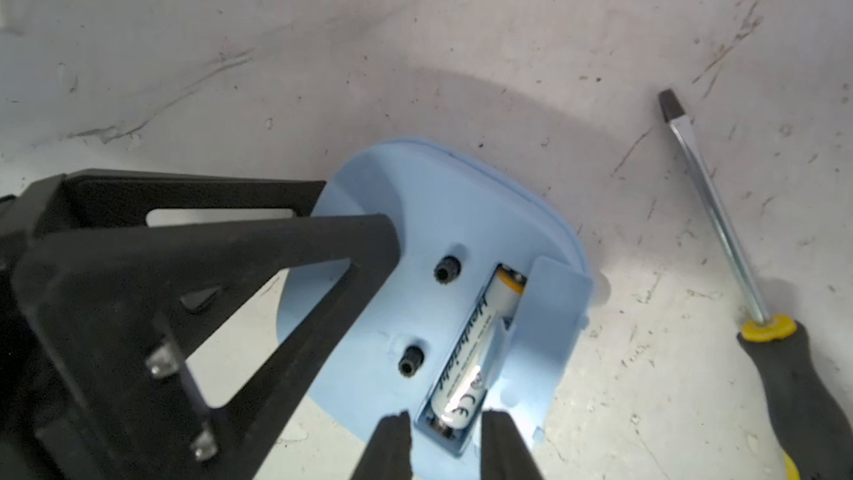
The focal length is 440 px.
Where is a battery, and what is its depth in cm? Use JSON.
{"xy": [458, 393], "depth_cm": 13.3}
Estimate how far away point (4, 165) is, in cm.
23.4
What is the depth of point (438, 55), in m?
0.163
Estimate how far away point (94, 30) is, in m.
0.208
